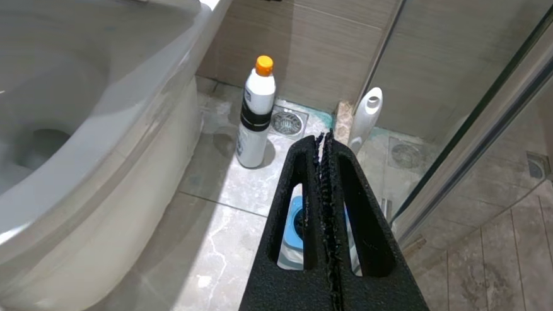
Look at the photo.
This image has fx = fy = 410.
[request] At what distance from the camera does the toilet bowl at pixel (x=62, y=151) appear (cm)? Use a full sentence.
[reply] Looking through the camera, the toilet bowl at pixel (x=62, y=151) is about 40.4 centimeters away.
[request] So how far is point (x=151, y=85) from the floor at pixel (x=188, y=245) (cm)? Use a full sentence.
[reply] The straight-line distance between point (x=151, y=85) and the floor at pixel (x=188, y=245) is 40.6 centimeters.
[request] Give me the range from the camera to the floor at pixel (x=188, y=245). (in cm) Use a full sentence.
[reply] The floor at pixel (x=188, y=245) appears at a camera distance of 79.4 centimeters.
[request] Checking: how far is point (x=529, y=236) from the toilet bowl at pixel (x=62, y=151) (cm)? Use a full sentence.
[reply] Taking depth into account, point (x=529, y=236) and the toilet bowl at pixel (x=62, y=151) are 101.1 centimeters apart.
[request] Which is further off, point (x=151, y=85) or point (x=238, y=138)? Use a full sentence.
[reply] From the camera's viewpoint, the farther of point (x=151, y=85) and point (x=238, y=138) is point (x=238, y=138).
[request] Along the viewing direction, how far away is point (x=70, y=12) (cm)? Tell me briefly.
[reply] Looking through the camera, point (x=70, y=12) is about 53.8 centimeters away.
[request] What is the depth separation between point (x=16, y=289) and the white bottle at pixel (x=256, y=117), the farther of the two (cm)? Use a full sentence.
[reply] The white bottle at pixel (x=256, y=117) is more remote from the camera than point (x=16, y=289) by 33.1 centimeters.
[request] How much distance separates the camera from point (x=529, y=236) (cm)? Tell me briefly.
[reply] Point (x=529, y=236) is at a depth of 95.5 centimeters.
